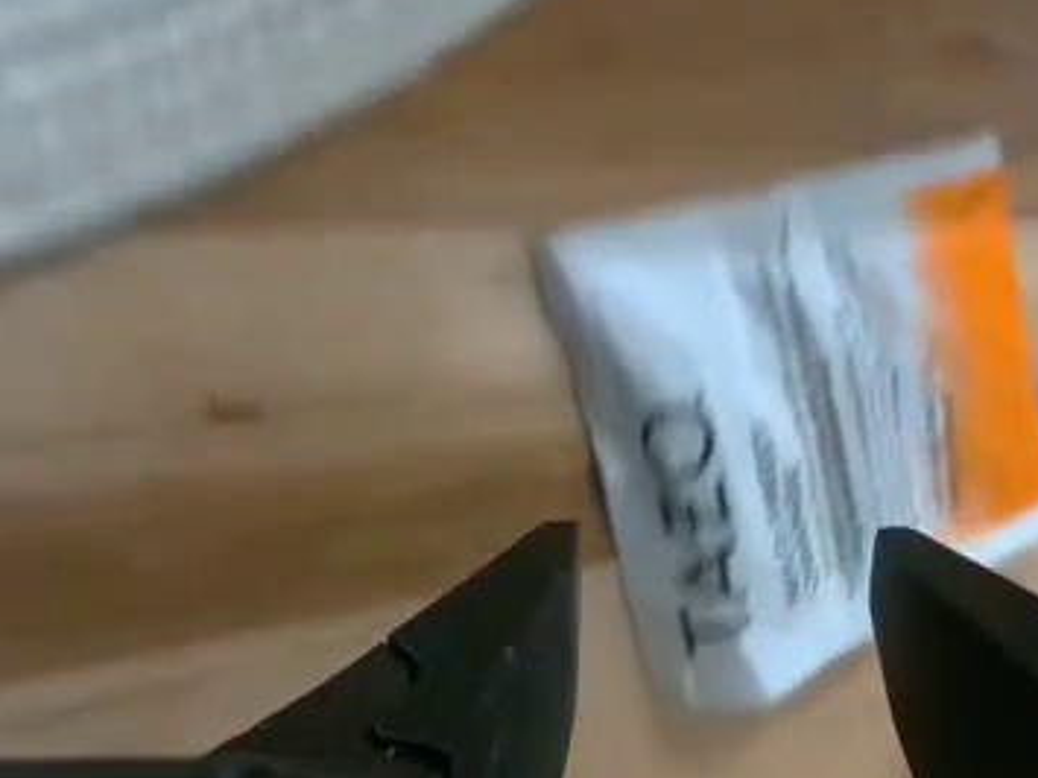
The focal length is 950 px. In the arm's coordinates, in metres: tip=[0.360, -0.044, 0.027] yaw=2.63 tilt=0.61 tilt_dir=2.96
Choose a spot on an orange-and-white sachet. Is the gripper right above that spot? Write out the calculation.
Orange-and-white sachet: pixel (814, 416)
Where the gripper would land: (649, 531)
Offset right in the picture: about 0.028 m
Offset up in the picture: about 0.013 m
Picture right, in the arm's axes = (cos(yaw), sin(yaw)) = (cos(2.63), sin(2.63)) = (-0.872, 0.490)
Picture up, in the arm's axes = (-sin(yaw), cos(yaw)) = (-0.490, -0.872)
Move = offset right * picture right + offset up * picture up = 0.028 * (-0.872, 0.490) + 0.013 * (-0.490, -0.872) = (-0.031, 0.002) m
Goal = tip + move = (0.360, -0.044) + (-0.031, 0.002) = (0.329, -0.042) m
Length of the move = sqrt((-0.031)^2 + 0.002^2) = 0.031 m
Lined up (within 0.02 m)? 0.031 >= 0.02, so no
